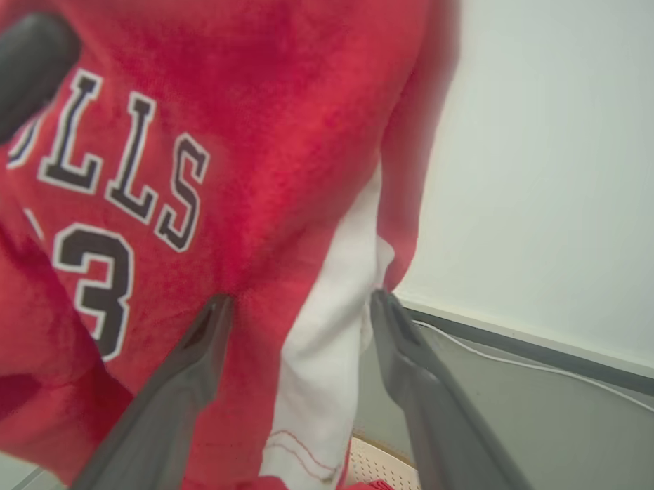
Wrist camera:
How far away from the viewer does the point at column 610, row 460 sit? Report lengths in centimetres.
That's 42.2 cm.
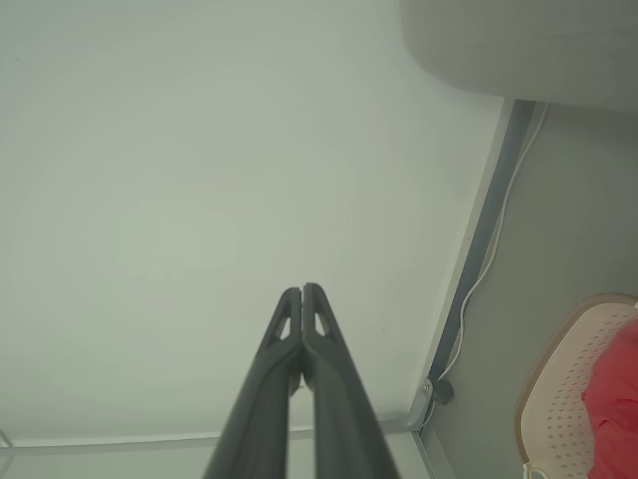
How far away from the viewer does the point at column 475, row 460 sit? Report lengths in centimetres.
That's 81.7 cm.
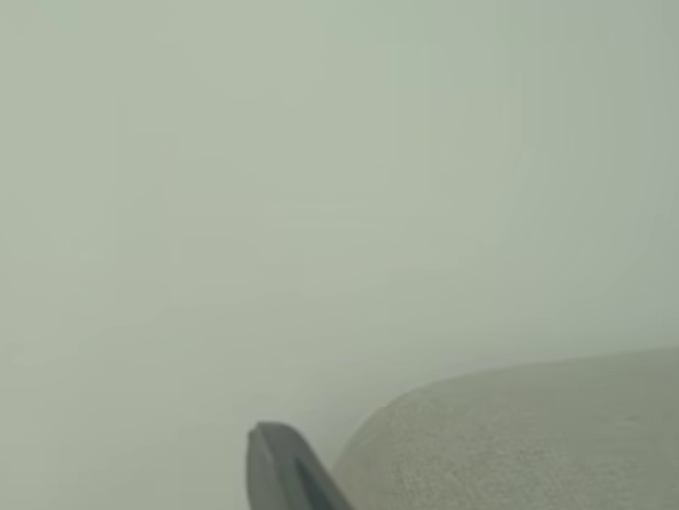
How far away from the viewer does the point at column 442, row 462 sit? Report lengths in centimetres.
That's 42.3 cm.
